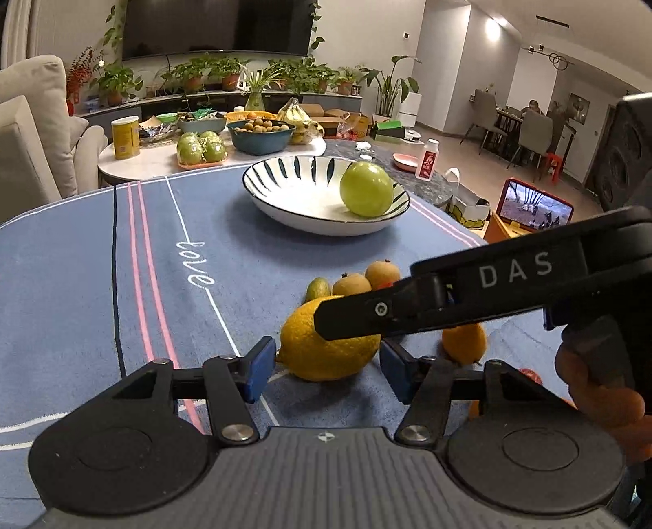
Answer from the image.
Operator: Tell me the distance from the viewpoint to pixel (450,23).
Robot: 3.01 metres.
Operator: Tell me the distance from the viewpoint to pixel (158,94).
Robot: 1.83 metres.
Operator: Tell me the distance from the viewpoint to pixel (353,23).
Robot: 2.31 metres.
